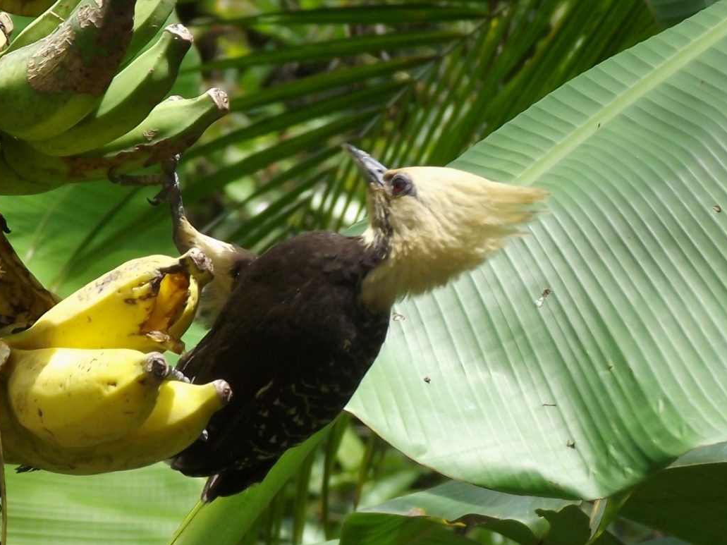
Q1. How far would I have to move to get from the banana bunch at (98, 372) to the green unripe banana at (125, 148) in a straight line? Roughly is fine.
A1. Around 0.16 metres

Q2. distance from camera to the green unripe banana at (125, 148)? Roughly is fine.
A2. Around 0.89 metres

